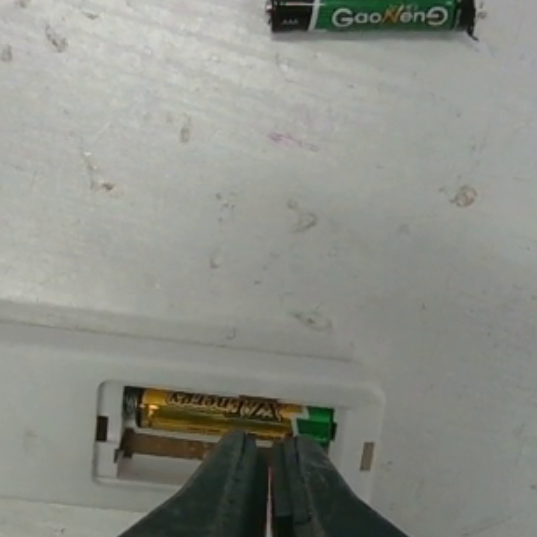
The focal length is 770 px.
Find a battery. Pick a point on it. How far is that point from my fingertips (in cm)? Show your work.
Where the fingertips would meet: pixel (266, 445), depth ≈ 14.9 cm
Battery: pixel (311, 6), depth ≈ 15.5 cm
Ahead = object depth − fingertip depth = 15.5 − 14.9 = 0.6 cm
Right of the fingertips ≈ 0.9 cm
Down from the fingertips ≈ -8.9 cm
Straight-line distance = √(ahead² + right² + down²) = √(0.6² + 0.9² + (-8.9)²) = 9.0 cm
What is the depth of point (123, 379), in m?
0.159
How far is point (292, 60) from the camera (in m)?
0.166
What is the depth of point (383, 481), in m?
0.190
